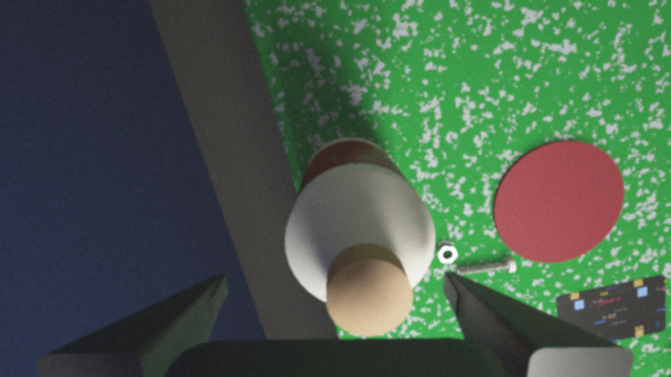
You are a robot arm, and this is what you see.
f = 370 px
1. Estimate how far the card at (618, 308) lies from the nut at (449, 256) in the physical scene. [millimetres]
roughly 150 millimetres
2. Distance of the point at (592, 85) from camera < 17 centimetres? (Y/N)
N
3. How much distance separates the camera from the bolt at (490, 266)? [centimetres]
roughly 28.4 centimetres
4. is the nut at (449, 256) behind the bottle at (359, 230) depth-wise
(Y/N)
Y
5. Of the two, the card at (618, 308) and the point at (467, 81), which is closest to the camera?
the point at (467, 81)
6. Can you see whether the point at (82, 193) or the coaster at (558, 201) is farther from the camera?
the point at (82, 193)
